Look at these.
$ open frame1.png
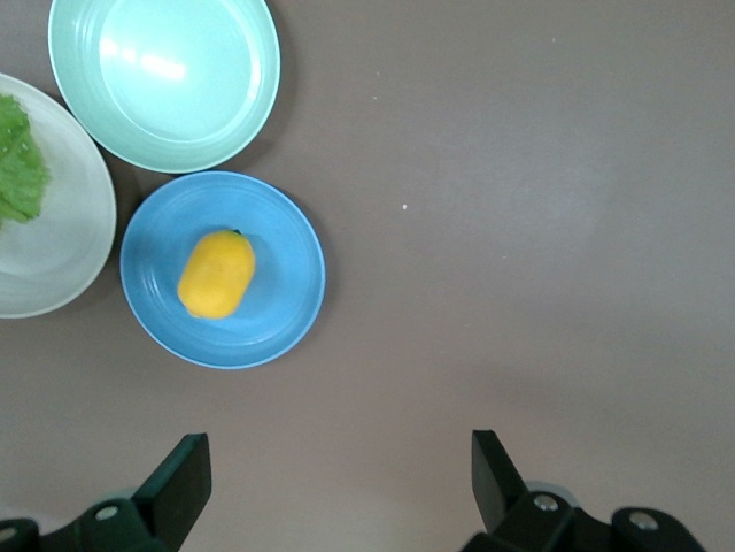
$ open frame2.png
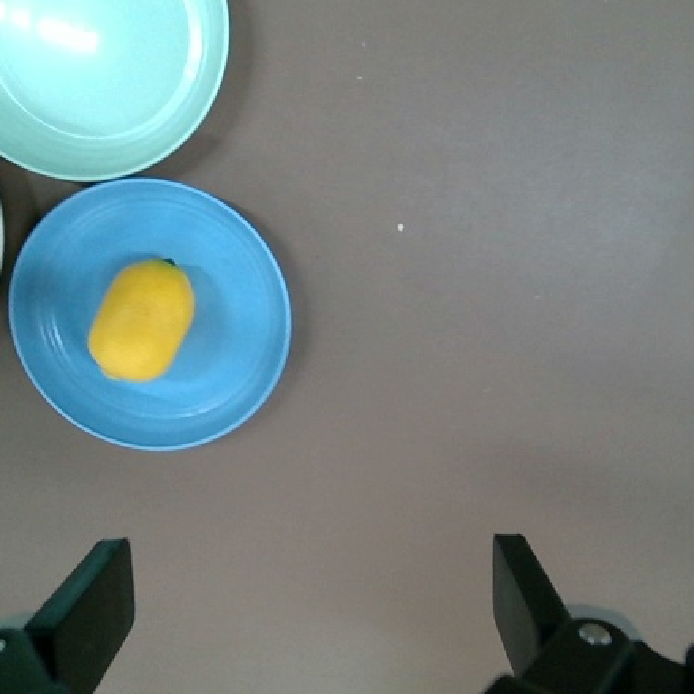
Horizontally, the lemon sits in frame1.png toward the left.
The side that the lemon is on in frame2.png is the left.
